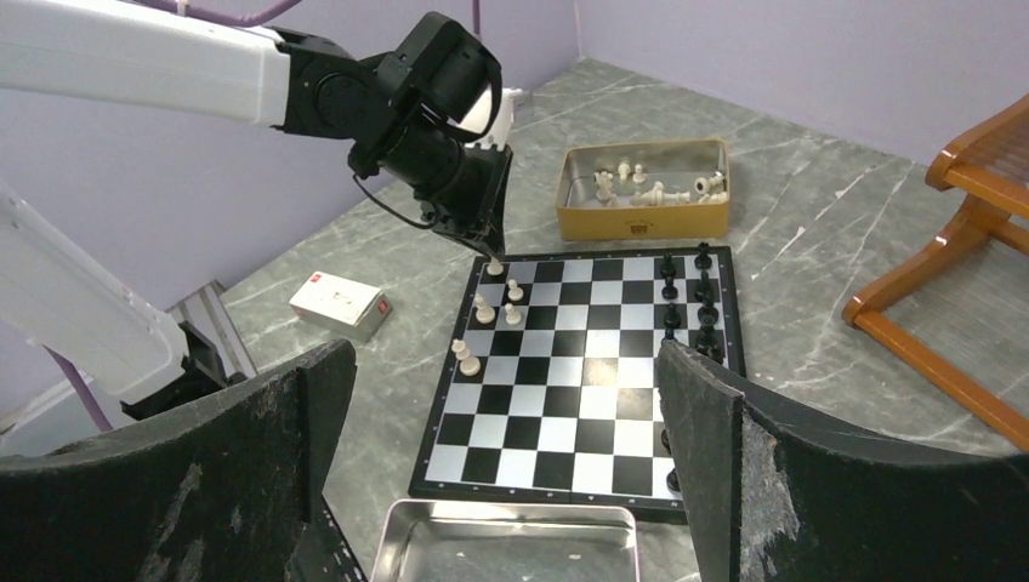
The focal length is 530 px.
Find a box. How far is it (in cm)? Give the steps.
Pixel: (680, 160)
Edge pixels: (557, 190), (729, 188)
Apparent size = sqrt((729 - 557)^2 + (190 - 188)^2) = 172 px
Actual size: about 20.5 cm
Distance from the camera = focal length * actual size / apparent size = 530 * 20.5 / 172 = 63.2 cm
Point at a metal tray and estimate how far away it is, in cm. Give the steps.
Pixel: (452, 540)
Edge pixels: (381, 540), (636, 540)
Apparent size = 636 - 381 = 255 px
Actual size: about 19.7 cm
Distance from the camera = focal length * actual size / apparent size = 530 * 19.7 / 255 = 40.9 cm
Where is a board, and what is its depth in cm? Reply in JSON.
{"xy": [545, 427], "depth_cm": 46.1}
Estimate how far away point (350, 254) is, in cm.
70.9
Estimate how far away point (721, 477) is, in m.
0.10
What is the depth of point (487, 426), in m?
0.48
